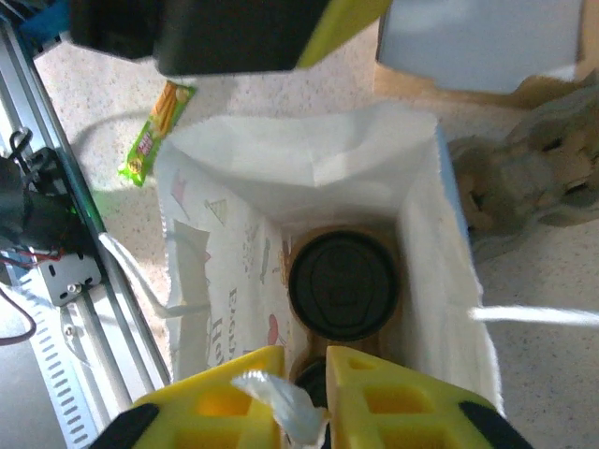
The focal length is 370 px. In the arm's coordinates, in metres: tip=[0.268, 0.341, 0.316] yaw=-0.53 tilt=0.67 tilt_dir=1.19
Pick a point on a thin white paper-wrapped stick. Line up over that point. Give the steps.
Thin white paper-wrapped stick: pixel (281, 400)
Where the gripper would land: (335, 324)
Gap right in the picture: about -0.002 m
Gap up in the picture: about -0.003 m
Picture right, in the arm's axes = (cos(yaw), sin(yaw)) = (cos(-0.53), sin(-0.53)) = (0.863, -0.506)
Picture up, in the arm's axes = (-sin(yaw), cos(yaw)) = (0.506, 0.863)
Move = gap right * picture right + gap up * picture up = -0.002 * (0.863, -0.506) + (-0.003) * (0.506, 0.863) = (-0.003, -0.002) m
Target = tip + move = (0.268, 0.341) + (-0.003, -0.002) = (0.265, 0.339) m
Distance to move = sqrt((-0.003)^2 + (-0.002)^2) = 0.004 m
Lined up before moving (within 0.02 m)? 0.004 < 0.02, so yes
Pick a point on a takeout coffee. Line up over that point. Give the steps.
Takeout coffee: pixel (342, 284)
Where the gripper would land: (335, 324)
Gap right in the picture: about 0.006 m
Gap up in the picture: about 0.030 m
Picture right, in the arm's axes = (cos(yaw), sin(yaw)) = (cos(-0.53), sin(-0.53)) = (0.863, -0.506)
Picture up, in the arm's axes = (-sin(yaw), cos(yaw)) = (0.506, 0.863)
Move = gap right * picture right + gap up * picture up = 0.006 * (0.863, -0.506) + 0.030 * (0.506, 0.863) = (0.020, 0.023) m
Target = tip + move = (0.268, 0.341) + (0.020, 0.023) = (0.288, 0.364) m
Distance to move = sqrt(0.020^2 + 0.023^2) = 0.030 m
Lined up before moving (within 0.02 m)? 0.030 >= 0.02, so no
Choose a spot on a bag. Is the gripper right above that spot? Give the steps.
Bag: pixel (308, 158)
Where the gripper would land: (335, 324)
Gap right in the picture: about -0.004 m
Gap up in the picture: about 0.081 m
Picture right, in the arm's axes = (cos(yaw), sin(yaw)) = (cos(-0.53), sin(-0.53)) = (0.863, -0.506)
Picture up, in the arm's axes = (-sin(yaw), cos(yaw)) = (0.506, 0.863)
Move = gap right * picture right + gap up * picture up = -0.004 * (0.863, -0.506) + 0.081 * (0.506, 0.863) = (0.038, 0.072) m
Target = tip + move = (0.268, 0.341) + (0.038, 0.072) = (0.306, 0.413) m
Distance to move = sqrt(0.038^2 + 0.072^2) = 0.081 m
Lined up (within 0.02 m)? 0.081 >= 0.02, so no
